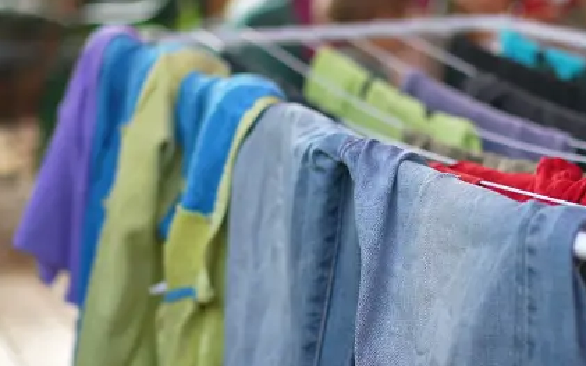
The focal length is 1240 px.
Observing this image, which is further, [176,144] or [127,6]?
[127,6]

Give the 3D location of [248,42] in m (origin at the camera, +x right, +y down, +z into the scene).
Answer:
(-0.09, -0.27, 2.39)

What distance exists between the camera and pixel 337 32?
2.33m

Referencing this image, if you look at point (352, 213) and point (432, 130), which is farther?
point (432, 130)

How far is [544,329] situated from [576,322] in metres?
0.03

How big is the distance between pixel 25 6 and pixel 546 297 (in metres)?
5.16

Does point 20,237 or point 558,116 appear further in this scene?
point 20,237

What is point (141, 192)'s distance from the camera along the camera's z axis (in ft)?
6.02

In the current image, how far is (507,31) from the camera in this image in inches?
95.1

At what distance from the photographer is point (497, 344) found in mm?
1029

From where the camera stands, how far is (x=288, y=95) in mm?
1821

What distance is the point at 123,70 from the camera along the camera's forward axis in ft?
6.75

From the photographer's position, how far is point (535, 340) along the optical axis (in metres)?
1.00

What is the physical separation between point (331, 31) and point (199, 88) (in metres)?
0.61

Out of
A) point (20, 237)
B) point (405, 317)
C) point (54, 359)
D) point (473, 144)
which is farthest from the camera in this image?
point (54, 359)

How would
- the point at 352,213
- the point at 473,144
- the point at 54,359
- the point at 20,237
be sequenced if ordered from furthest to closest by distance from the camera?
the point at 54,359 > the point at 20,237 > the point at 473,144 > the point at 352,213

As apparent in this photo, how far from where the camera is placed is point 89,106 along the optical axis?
2.10 meters

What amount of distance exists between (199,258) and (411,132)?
1.12 feet

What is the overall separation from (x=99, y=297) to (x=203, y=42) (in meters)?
0.62

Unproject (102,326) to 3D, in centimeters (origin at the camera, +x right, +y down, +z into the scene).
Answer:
(-28, 21, 187)

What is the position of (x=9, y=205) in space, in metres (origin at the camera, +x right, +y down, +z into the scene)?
(-1.15, 0.09, 5.12)

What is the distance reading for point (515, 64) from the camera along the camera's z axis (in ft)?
6.69

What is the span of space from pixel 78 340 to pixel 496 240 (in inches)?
42.2
